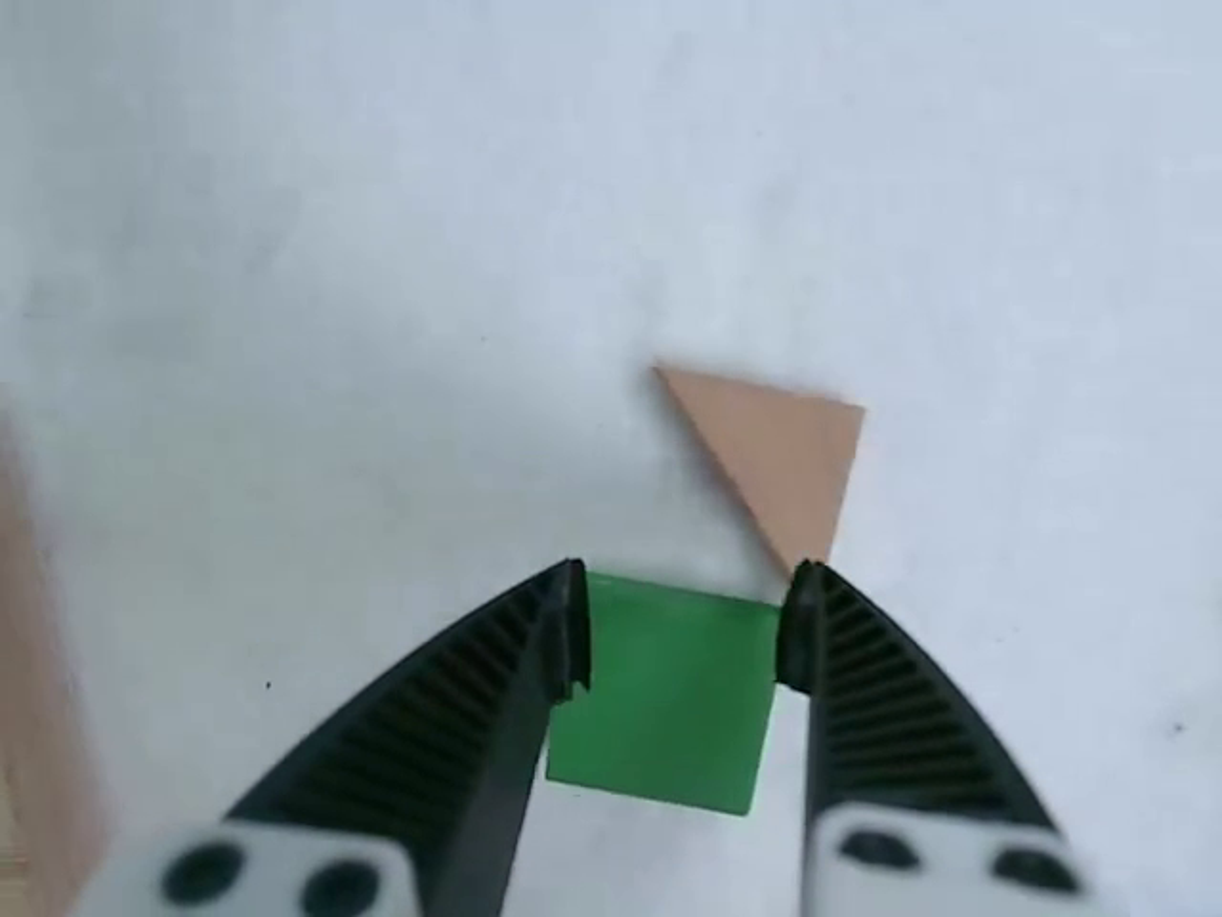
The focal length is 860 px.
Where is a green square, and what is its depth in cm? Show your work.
Pixel: (659, 688)
Edges: (645, 799), (684, 589)
Apparent span = √((684 - 645)² + (799 - 589)²) = 214 px
True span ≈ 3.8 cm
Distance = focal length × true span / apparent span = 860 × 3.8 / 214 = 15.3 cm
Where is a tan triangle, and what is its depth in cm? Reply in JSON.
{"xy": [774, 449], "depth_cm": 13.9}
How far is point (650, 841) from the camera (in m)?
0.16
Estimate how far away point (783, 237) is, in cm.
13.8
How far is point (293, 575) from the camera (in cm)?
15.1
